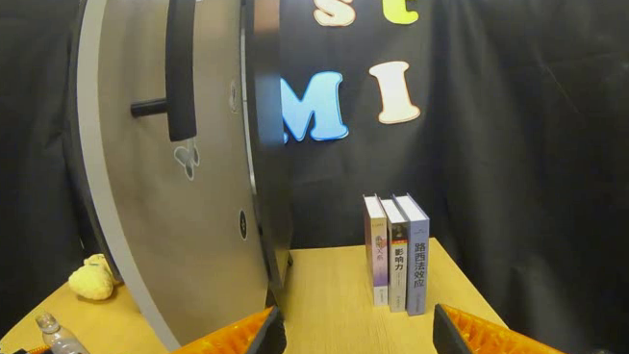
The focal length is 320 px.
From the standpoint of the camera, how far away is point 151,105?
0.515ft

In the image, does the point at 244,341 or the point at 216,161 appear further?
the point at 216,161

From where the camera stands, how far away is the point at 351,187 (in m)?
1.087

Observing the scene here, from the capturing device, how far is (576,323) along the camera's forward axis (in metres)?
0.473

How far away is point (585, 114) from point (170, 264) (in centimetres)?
82.2

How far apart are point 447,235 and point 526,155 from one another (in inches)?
19.35

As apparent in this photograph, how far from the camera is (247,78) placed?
0.443m

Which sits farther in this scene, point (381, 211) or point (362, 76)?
point (362, 76)

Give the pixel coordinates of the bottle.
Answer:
(61, 341)

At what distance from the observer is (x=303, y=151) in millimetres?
1088

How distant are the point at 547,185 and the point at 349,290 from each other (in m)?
0.613

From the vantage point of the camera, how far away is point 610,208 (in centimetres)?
43.0

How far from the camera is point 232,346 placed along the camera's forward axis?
10.9 centimetres

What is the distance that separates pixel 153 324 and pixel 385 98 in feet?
3.583

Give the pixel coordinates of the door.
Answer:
(163, 138)

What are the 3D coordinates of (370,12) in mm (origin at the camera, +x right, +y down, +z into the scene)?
(212, -784, 1098)

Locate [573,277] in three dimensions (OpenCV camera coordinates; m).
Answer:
(0.634, 0.295, 0.523)

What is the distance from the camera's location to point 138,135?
16.6 cm

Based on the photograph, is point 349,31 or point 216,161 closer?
point 216,161
